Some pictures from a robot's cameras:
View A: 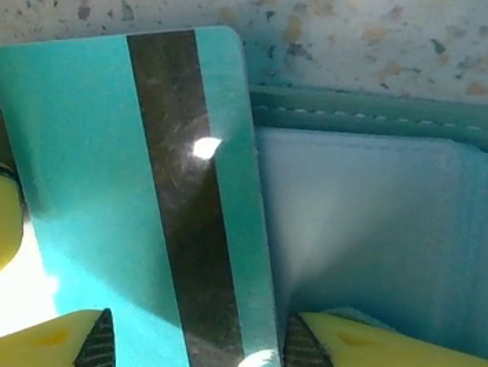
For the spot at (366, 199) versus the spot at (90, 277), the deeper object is the spot at (90, 277).
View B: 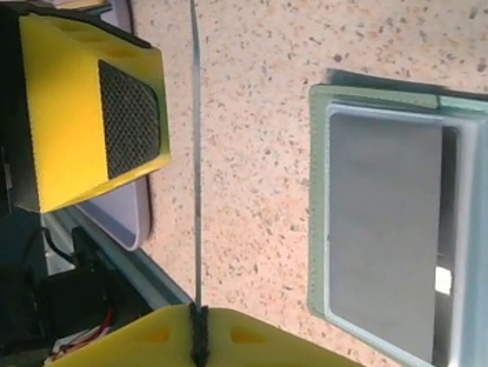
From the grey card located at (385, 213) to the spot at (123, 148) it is 0.114 meters.
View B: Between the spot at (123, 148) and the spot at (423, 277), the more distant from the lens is the spot at (423, 277).
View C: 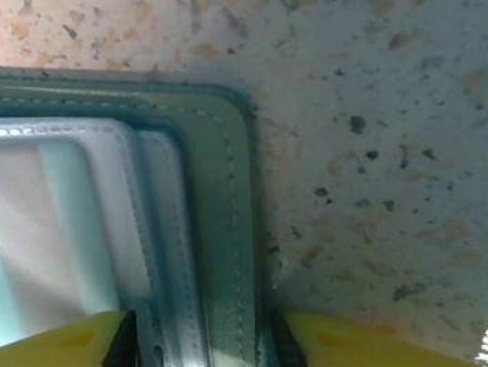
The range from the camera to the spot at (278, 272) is 0.087 meters.
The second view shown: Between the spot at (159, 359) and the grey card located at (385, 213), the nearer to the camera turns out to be the spot at (159, 359).
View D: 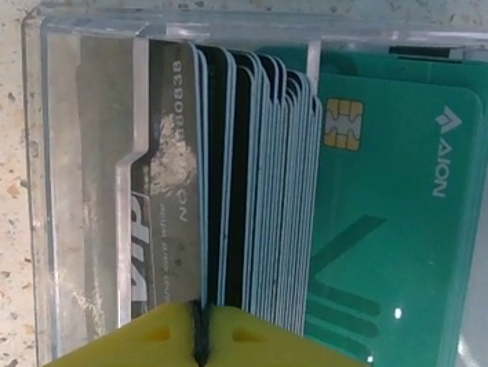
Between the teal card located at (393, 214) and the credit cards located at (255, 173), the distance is 0.042 meters.
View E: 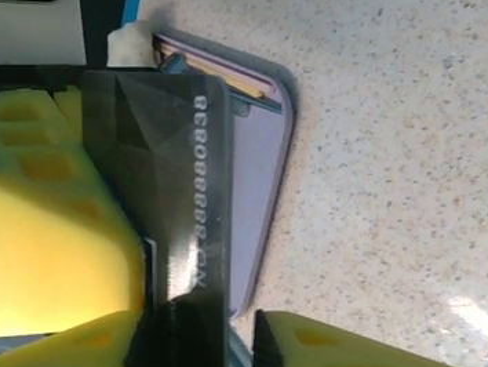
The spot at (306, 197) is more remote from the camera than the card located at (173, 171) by 0.338 meters.
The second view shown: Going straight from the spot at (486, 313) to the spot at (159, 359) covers 0.140 meters.
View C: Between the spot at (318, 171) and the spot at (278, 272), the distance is 0.020 meters.
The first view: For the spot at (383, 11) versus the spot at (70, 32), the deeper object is the spot at (70, 32).
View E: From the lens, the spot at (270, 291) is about 0.455 meters away.
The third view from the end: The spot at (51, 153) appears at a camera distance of 0.077 meters.
